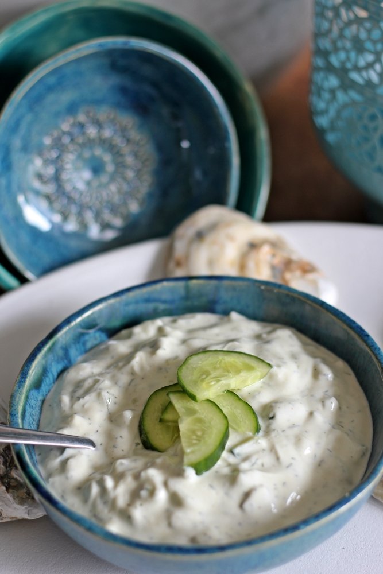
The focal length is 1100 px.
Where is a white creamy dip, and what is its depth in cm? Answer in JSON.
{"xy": [248, 466], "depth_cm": 37.3}
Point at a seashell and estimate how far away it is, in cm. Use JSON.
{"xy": [241, 252], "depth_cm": 50.1}
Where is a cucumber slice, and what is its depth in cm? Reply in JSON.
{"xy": [220, 372], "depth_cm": 39.5}
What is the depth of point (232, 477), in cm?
36.8
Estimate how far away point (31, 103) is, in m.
0.54
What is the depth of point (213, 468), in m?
0.37
